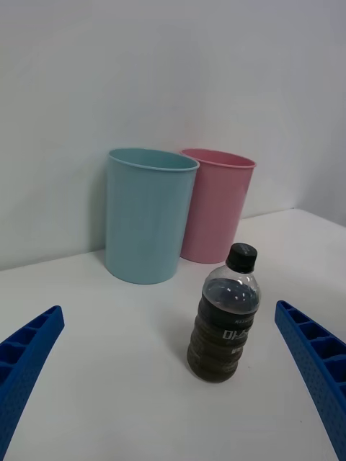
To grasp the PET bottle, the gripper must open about 0.06 metres.
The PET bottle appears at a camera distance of 0.32 metres.
